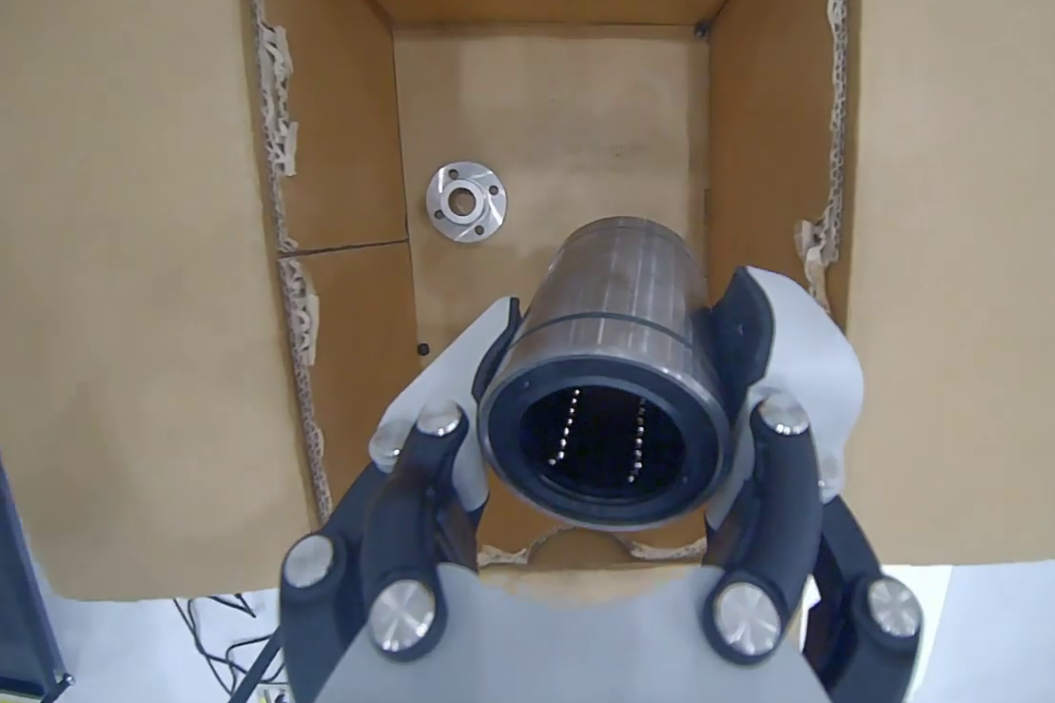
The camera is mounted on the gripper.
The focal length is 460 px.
Question: Would a depth camera at this viewpoint give the flange at x=467, y=196 a greater depth reading than the smooth steel cylinder bearing at x=602, y=416?
Answer: yes

Question: If the photo were a map with north at the top, would the flange at x=467, y=196 be south of the smooth steel cylinder bearing at x=602, y=416?
Answer: no

Question: With one ping from a sonar on the camera, would it pick up the echo off the flange at x=467, y=196 after the one off the smooth steel cylinder bearing at x=602, y=416?
Answer: yes

